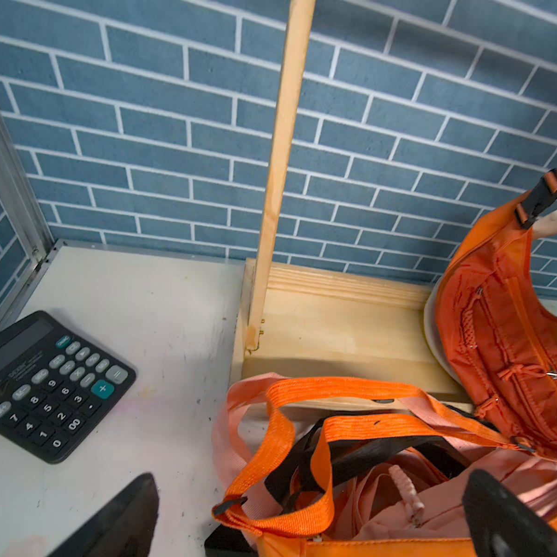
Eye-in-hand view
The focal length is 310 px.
<question>Would packing the black calculator away shrink the tally of items right of the gripper in the camera's view?</question>
<answer>No</answer>
<question>If this image were split down the middle into two tiles, which tile would hold the part of the dark orange bag at column 517, row 347, left or right?</question>
<answer>Right</answer>
<question>Of the two sideways gaps around the black calculator, is the gap to the left border the smaller one?</question>
<answer>Yes</answer>
